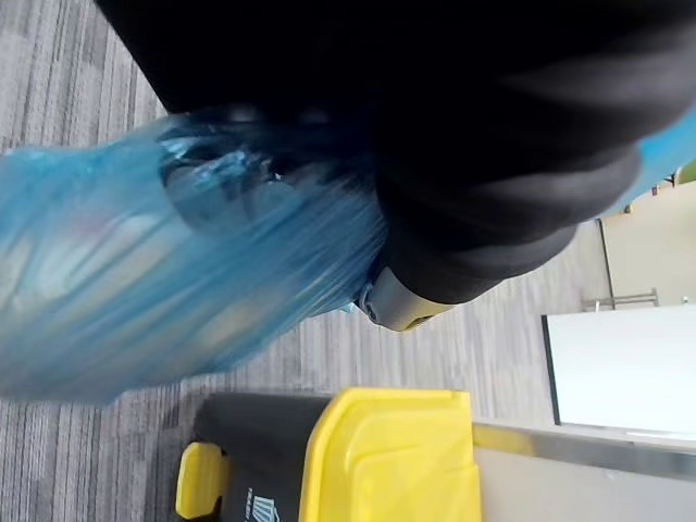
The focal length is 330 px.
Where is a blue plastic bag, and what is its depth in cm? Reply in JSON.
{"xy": [165, 249], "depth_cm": 8.3}
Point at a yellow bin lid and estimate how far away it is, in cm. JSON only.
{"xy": [389, 457], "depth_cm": 37.7}
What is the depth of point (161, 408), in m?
0.601
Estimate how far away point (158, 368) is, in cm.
9.7
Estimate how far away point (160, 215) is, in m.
0.082
